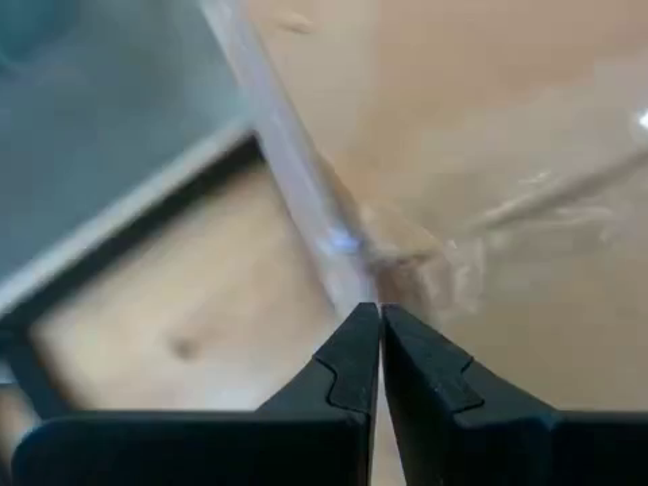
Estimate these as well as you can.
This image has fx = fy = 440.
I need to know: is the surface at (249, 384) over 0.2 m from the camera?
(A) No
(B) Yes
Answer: B
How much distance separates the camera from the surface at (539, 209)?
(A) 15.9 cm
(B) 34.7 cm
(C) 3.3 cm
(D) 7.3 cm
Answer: B
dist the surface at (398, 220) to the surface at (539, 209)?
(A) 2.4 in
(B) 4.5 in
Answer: B
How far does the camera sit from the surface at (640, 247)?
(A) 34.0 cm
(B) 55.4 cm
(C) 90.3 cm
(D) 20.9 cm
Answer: A
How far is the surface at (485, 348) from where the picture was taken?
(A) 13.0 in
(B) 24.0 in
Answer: A
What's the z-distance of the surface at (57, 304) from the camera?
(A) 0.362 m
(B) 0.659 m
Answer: A
